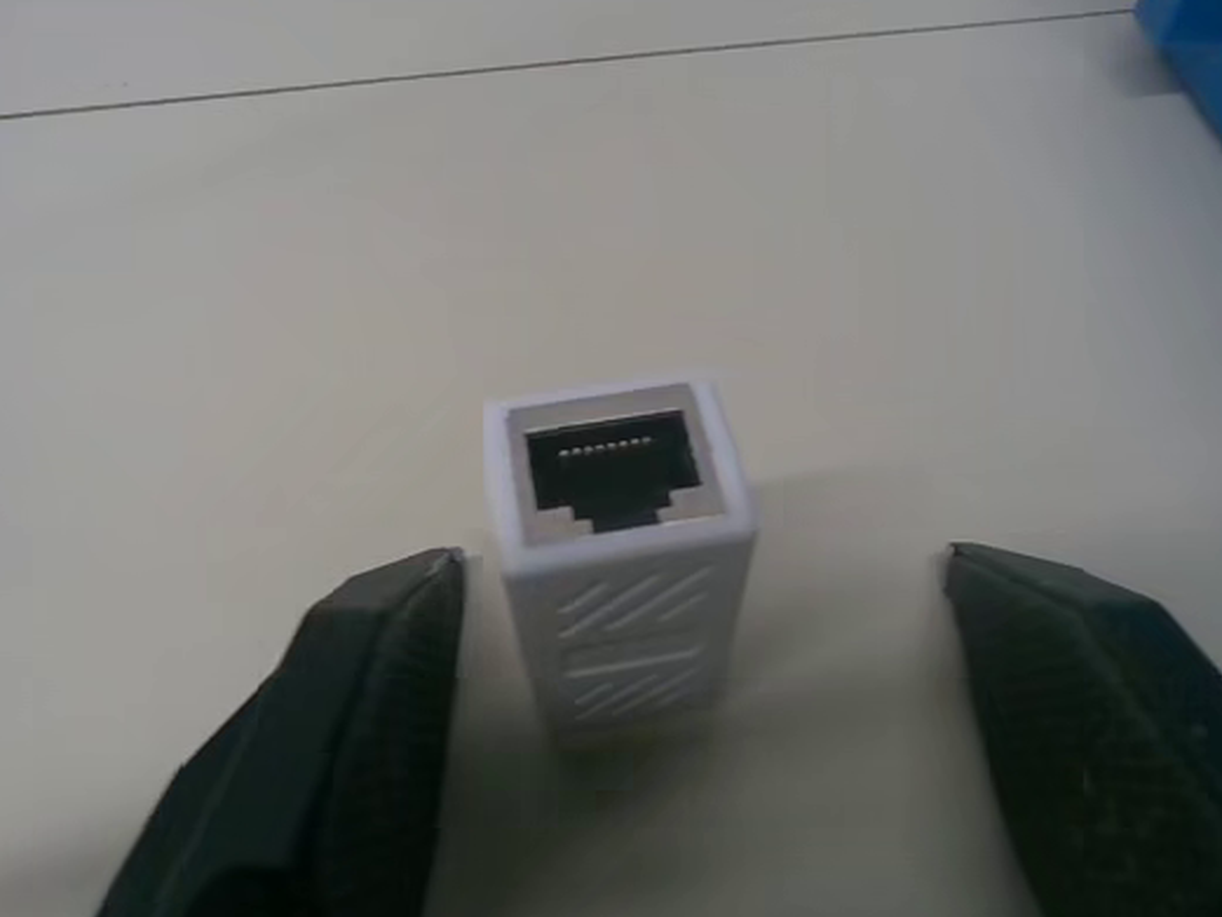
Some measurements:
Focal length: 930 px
How far should the jaws open to grab the white coupler?
2.1 cm
Checking: how far is the white coupler from my camera right now?
7.5 cm
